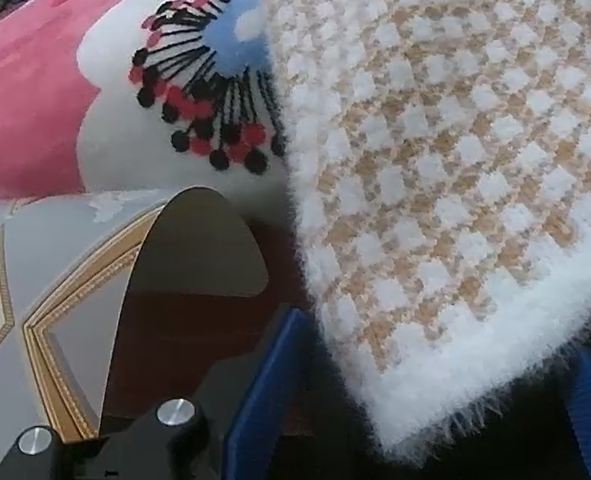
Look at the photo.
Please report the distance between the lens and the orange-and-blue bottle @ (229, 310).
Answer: I can't tell, because I don't see any orange-and-blue bottle.
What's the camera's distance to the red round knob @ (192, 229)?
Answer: I'd need a view that shows the red round knob, and this one doesn't.
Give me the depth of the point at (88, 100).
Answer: The distance between the lens and the point at (88, 100) is 25.7 cm.
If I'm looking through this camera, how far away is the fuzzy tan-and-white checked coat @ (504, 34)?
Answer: The picture puts the fuzzy tan-and-white checked coat @ (504, 34) at a depth of 13.6 cm.
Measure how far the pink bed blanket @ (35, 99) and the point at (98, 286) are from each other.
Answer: The distance of the pink bed blanket @ (35, 99) from the point at (98, 286) is about 18.3 cm.
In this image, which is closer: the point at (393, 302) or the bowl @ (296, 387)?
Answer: I don't see a bowl.
